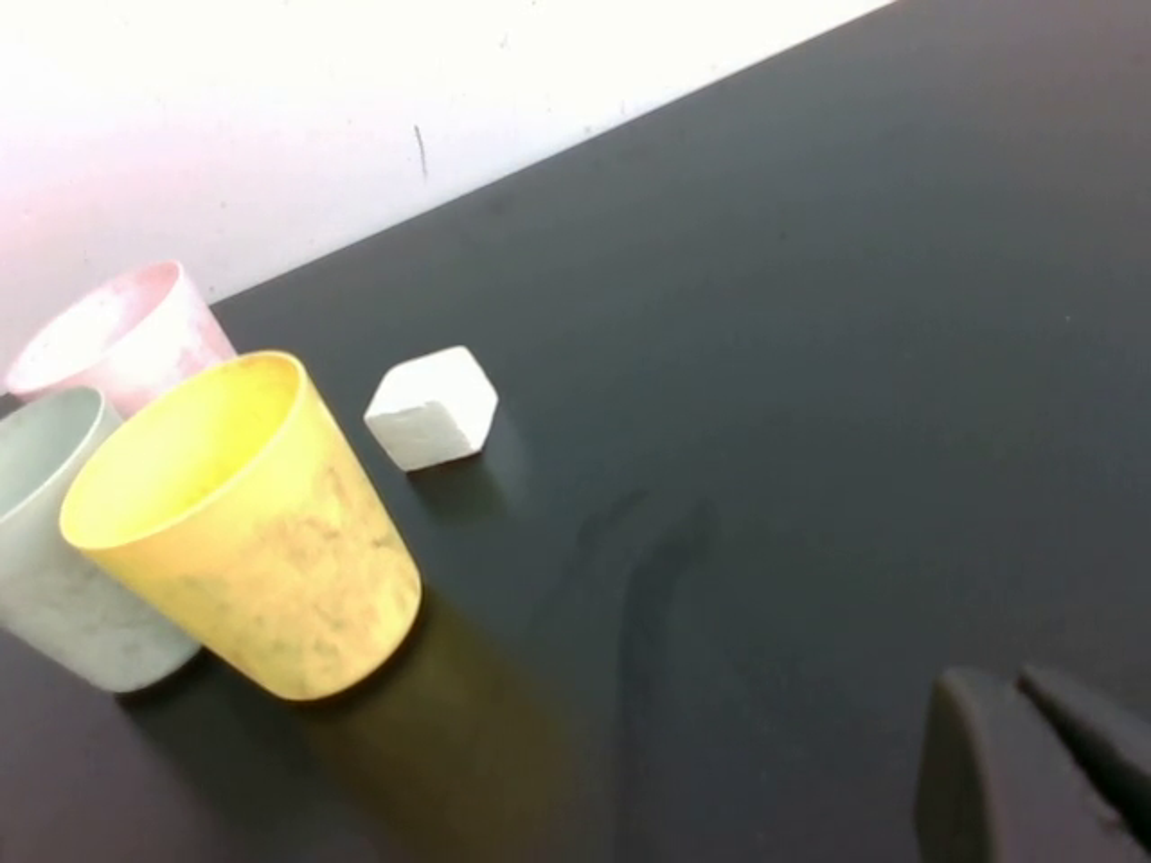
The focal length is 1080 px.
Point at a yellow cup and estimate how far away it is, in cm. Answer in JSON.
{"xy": [252, 529], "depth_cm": 23.5}
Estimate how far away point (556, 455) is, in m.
0.310
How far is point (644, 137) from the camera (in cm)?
43.6
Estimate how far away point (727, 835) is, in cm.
20.5
